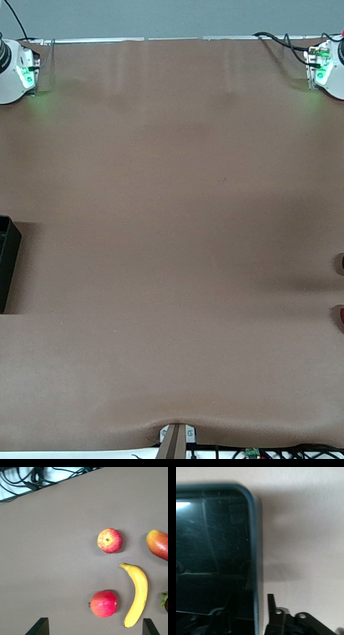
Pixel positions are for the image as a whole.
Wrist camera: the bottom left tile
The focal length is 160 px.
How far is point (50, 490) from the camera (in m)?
0.533
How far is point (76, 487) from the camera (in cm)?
50.7
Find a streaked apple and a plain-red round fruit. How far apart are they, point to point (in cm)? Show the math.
Streaked apple: at (110, 540), depth ≈ 42.7 cm
Plain-red round fruit: at (103, 603), depth ≈ 44.0 cm
Difference across the image ≈ 17.3 cm
Depth difference = 44.0 - 42.7 = 1.3 cm
Total distance = sqrt(difference across the image^2 + depth difference^2) = sqrt(17.3^2 + 1.3^2) = 17.3 cm
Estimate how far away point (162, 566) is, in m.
0.454
